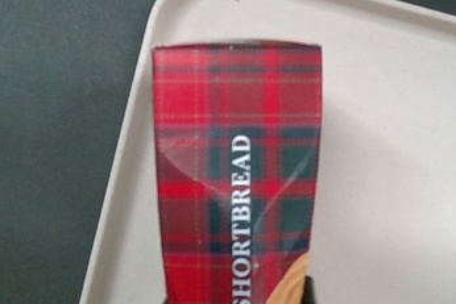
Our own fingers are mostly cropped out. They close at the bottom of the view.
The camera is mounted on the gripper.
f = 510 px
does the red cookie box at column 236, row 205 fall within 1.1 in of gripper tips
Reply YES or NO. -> NO.
